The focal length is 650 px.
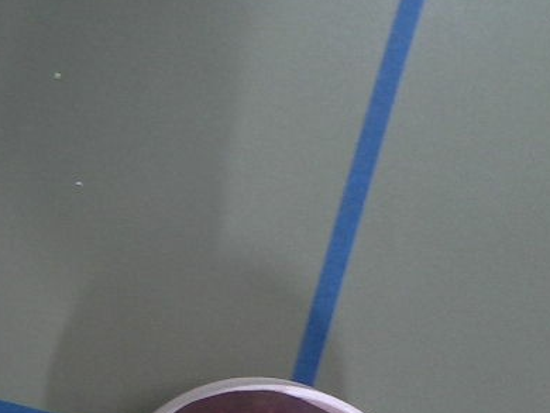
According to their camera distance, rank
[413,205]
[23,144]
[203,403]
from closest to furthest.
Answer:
[203,403]
[23,144]
[413,205]

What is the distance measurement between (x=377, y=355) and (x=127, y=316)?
0.10 m

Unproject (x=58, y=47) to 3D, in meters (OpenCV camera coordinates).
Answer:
(-0.083, -0.061, 0.243)

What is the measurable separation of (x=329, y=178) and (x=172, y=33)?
8.4 centimetres

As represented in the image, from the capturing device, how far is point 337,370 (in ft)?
0.89

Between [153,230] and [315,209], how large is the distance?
0.07 meters

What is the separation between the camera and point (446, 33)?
0.891ft

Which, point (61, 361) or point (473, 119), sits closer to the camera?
point (61, 361)

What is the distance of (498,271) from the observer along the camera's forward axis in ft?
0.92

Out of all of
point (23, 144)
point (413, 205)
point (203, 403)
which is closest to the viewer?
point (203, 403)

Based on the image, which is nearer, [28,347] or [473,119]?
[28,347]

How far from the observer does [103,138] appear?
24.8cm

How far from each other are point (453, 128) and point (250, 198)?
3.46 inches

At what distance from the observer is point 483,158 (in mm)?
277

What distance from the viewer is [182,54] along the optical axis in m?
0.25

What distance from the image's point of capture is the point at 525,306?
0.28 meters

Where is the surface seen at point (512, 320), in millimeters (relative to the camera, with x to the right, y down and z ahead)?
(98, 47, 284)

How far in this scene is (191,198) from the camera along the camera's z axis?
0.838 feet

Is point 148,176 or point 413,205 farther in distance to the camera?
point 413,205

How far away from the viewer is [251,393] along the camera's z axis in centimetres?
22.2

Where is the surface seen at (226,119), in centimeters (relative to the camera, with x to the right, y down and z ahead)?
(-1.9, -3.4, 25.6)

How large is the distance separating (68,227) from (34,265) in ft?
0.06

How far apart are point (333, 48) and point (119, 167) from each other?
0.319ft
